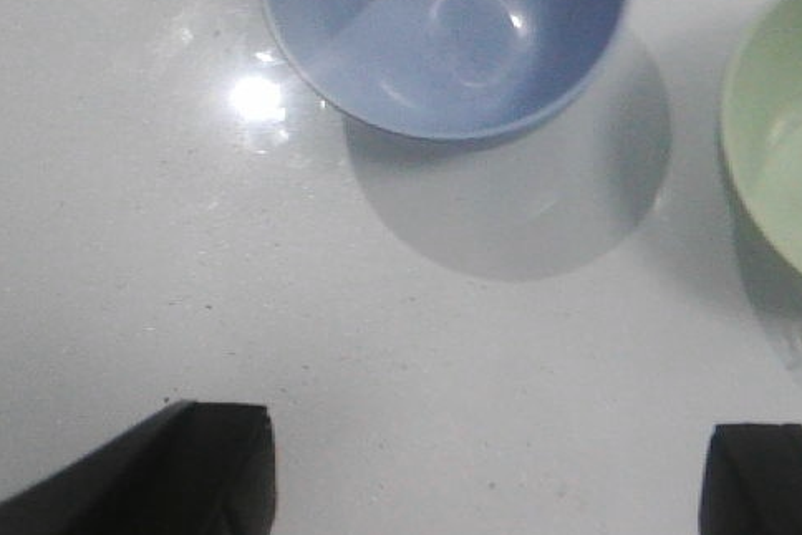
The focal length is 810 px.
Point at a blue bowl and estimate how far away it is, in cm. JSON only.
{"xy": [439, 30], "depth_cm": 35.2}
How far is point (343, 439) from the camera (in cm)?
31.1
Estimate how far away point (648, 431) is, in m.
0.31
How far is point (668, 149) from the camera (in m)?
0.34
